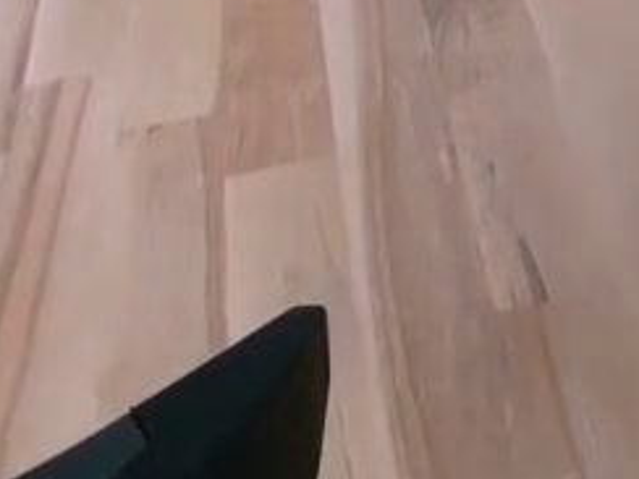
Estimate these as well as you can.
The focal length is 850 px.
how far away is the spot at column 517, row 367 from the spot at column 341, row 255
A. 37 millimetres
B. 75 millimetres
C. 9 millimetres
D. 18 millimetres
B.
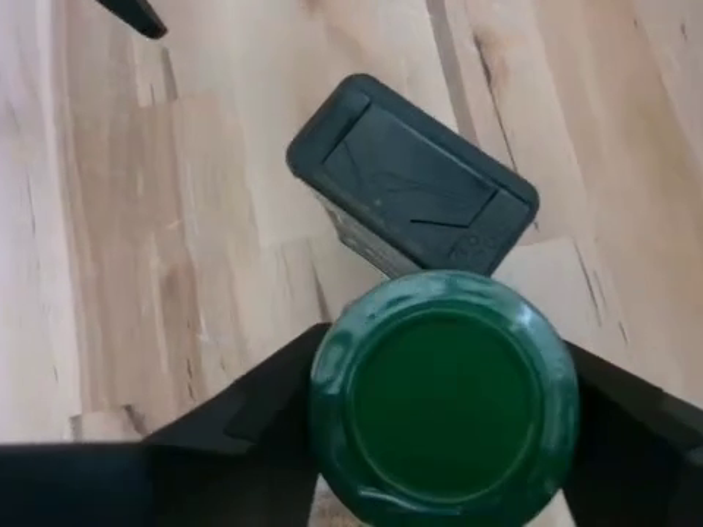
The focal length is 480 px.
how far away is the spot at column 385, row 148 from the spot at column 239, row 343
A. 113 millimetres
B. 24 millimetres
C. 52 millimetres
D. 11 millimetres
A.
